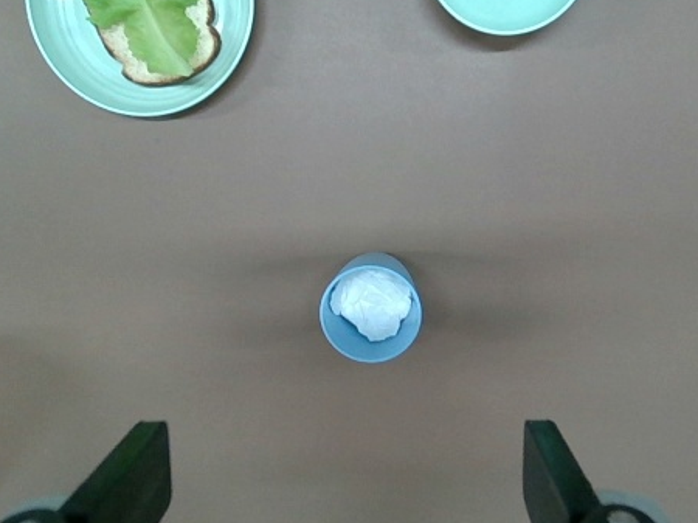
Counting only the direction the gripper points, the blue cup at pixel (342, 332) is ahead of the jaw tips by 33.2cm.
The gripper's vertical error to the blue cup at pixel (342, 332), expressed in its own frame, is 7.2cm down.
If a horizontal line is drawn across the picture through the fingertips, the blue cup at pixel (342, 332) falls above it.
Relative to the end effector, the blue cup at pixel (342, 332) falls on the left.
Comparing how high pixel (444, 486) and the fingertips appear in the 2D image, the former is lower.
